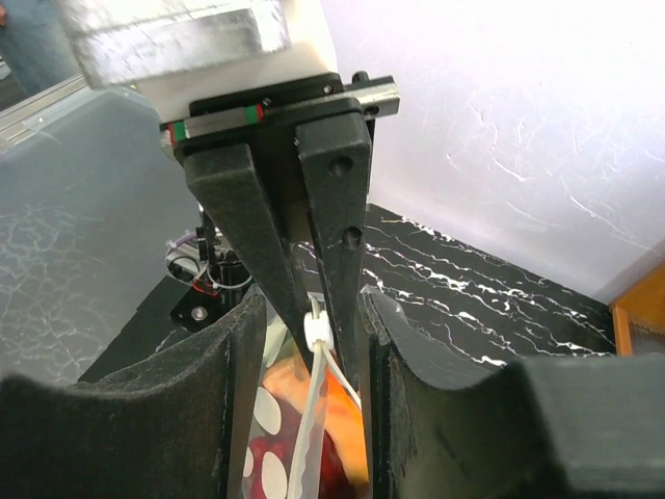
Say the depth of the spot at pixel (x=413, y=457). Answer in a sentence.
The scene depth at the spot at pixel (x=413, y=457) is 69 millimeters.
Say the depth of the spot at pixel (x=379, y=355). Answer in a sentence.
The scene depth at the spot at pixel (x=379, y=355) is 101 millimeters.
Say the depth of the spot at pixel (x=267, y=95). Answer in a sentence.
The scene depth at the spot at pixel (x=267, y=95) is 128 millimeters.
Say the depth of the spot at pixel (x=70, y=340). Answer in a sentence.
The scene depth at the spot at pixel (x=70, y=340) is 495 millimeters.
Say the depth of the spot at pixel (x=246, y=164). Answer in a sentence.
The scene depth at the spot at pixel (x=246, y=164) is 122 millimeters.
